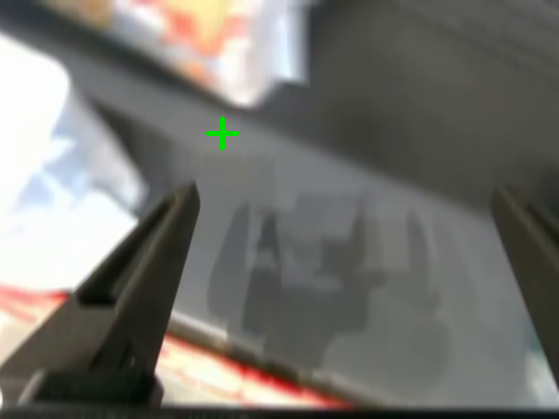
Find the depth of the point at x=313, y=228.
23.2 centimeters
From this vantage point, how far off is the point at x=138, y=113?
25.2 centimeters
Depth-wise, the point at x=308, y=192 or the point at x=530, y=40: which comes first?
the point at x=308, y=192
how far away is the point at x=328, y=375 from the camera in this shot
20.1 centimeters
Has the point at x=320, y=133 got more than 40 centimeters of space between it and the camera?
nope
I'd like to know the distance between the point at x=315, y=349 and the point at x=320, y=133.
14.0 centimeters
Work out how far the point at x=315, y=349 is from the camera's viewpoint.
20.5 centimeters
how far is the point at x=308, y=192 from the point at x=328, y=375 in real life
10.8 centimeters
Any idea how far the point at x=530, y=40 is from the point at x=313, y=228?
23.9 centimeters
